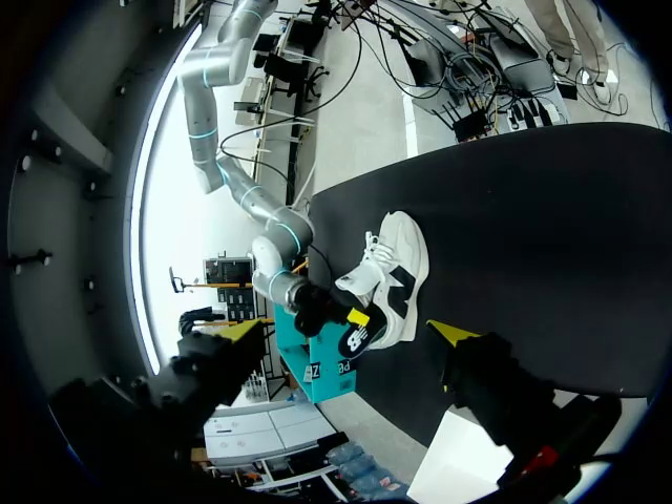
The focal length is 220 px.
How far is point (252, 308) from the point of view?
280.4 centimetres

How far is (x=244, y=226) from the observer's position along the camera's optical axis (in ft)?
10.296

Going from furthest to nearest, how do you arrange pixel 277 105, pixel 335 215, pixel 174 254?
pixel 277 105
pixel 174 254
pixel 335 215

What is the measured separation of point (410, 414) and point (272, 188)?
3492 millimetres

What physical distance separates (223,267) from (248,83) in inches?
123.10

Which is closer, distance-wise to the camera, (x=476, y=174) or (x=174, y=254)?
(x=476, y=174)

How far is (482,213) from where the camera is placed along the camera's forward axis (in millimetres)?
315

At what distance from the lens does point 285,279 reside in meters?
0.546

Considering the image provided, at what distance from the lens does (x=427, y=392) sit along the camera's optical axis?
392 mm

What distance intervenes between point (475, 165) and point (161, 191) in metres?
3.670

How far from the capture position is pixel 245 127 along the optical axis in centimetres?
299.8

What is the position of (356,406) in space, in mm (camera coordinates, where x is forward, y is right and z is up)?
(1986, 168, -1777)

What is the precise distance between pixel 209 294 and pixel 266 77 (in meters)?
3.836

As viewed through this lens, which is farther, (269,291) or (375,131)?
(375,131)

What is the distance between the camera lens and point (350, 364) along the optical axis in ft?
2.027

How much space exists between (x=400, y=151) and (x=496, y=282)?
1.420 meters

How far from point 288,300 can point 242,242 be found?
116.39 inches

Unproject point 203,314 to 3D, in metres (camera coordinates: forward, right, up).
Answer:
(2.279, -1.724, -0.844)

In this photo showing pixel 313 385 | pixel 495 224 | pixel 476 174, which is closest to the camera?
pixel 495 224

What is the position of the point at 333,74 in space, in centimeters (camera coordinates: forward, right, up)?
(235.3, -10.9, 236.8)

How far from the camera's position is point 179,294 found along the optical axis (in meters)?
2.643

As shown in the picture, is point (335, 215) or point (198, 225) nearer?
point (335, 215)

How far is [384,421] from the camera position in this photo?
1.571 meters
